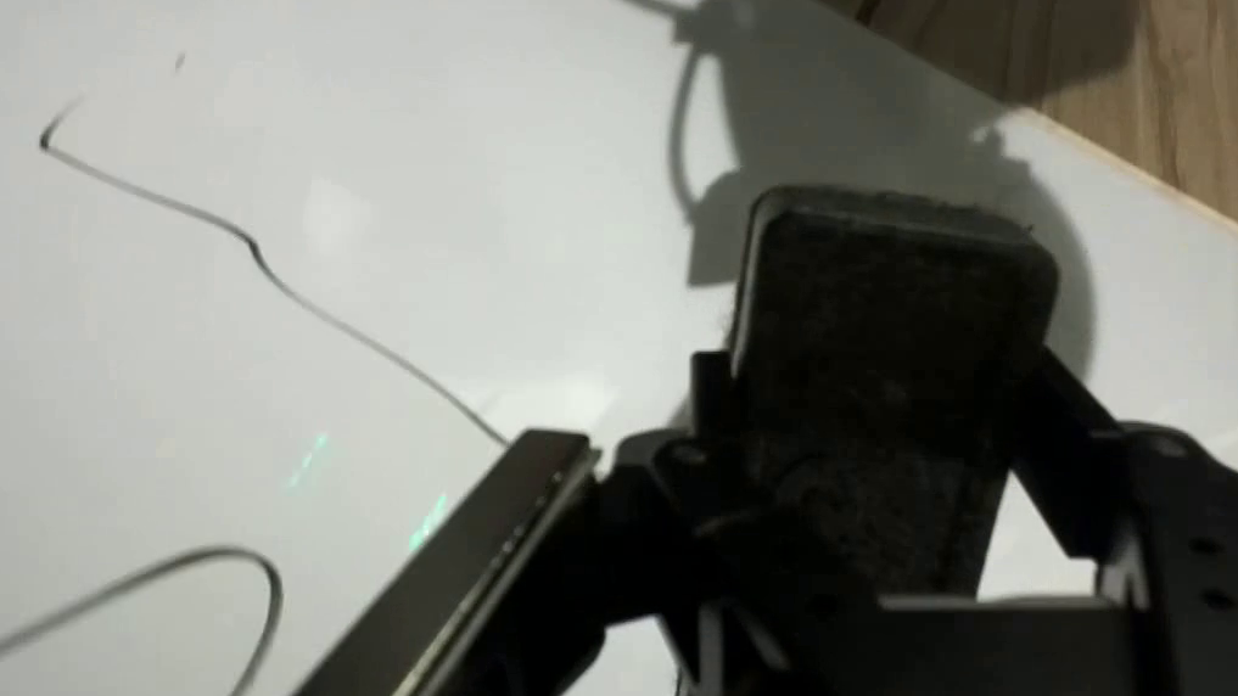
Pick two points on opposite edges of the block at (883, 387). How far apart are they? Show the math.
Physical size ~ 4.8 cm
Edges: (729, 348), (1005, 418)
Size in pixels = sqrt((1005 - 729)**2 + (418 - 348)**2) = 285 px
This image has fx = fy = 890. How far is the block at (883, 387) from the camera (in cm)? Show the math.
Depth = focal length * physical size / size in pixels = 890 * 4.8 / 285 = 15.0 cm
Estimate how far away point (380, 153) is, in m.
0.37
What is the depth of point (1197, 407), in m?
0.50
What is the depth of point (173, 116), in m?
0.34
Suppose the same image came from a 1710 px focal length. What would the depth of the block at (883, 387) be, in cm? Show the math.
Depth = focal length * physical size / size in pixels = 1710 * 4.8 / 285 = 28.8 cm
